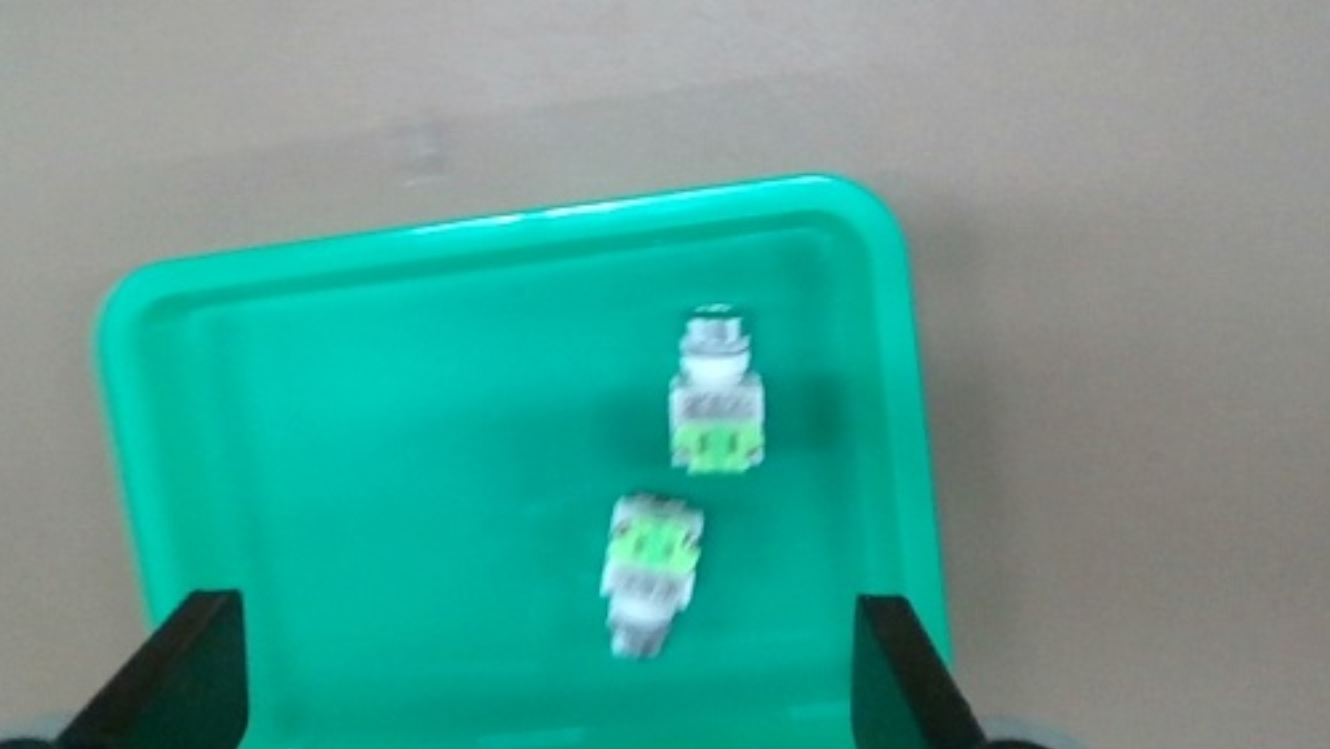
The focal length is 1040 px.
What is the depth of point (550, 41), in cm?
43.1
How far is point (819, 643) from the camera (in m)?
0.462
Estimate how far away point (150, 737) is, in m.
0.119
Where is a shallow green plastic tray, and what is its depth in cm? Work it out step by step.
Position in the image: (382, 430)
Endpoints: (142, 576), (929, 474)
Apparent size = √((929 - 142)² + (576 - 474)²) = 794 px
True size ≈ 33.1 cm
Distance from the camera = focal length × true size / apparent size = 1040 × 33.1 / 794 = 43.4 cm
